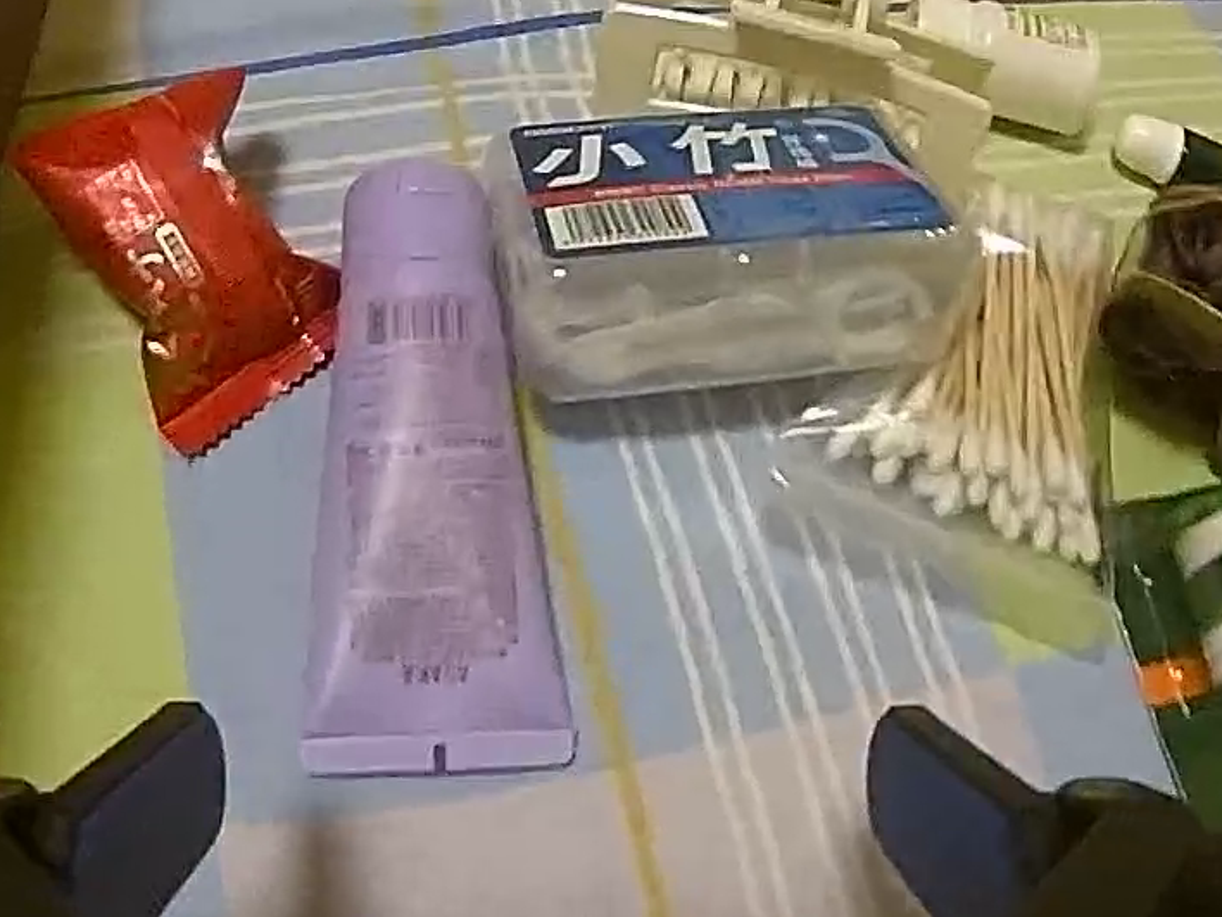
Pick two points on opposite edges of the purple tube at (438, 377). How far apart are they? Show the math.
Actual size ~ 11.0 cm
Edges: (438, 163), (438, 769)
Size in pixels = 769 - 163 = 606 px
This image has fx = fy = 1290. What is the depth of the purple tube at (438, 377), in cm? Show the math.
Depth = focal length * actual size / size in pixels = 1290 * 11.0 / 606 = 23.4 cm
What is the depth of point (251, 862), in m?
0.199
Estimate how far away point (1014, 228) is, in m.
0.254
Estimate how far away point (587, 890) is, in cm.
20.3
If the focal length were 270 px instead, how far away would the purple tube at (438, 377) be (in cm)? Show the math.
Depth = focal length * actual size / size in pixels = 270 * 11.0 / 606 = 4.9 cm
